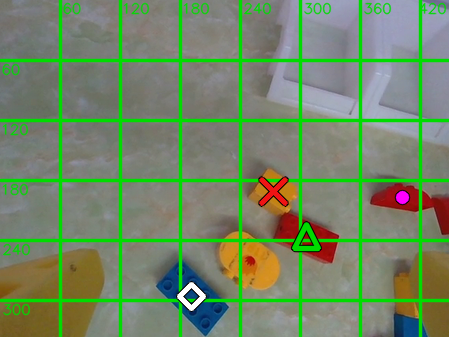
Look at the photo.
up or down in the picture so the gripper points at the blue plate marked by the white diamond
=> down
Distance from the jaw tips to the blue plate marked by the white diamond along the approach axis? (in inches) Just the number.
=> 4.5
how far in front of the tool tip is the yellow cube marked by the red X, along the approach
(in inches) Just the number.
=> 7.8
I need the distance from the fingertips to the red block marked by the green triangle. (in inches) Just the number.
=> 9.8
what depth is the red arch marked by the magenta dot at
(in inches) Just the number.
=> 14.1
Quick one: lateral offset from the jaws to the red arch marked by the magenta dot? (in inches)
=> right 6.7
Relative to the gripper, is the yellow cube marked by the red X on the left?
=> no
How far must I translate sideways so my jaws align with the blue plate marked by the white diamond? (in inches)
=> left 2.3
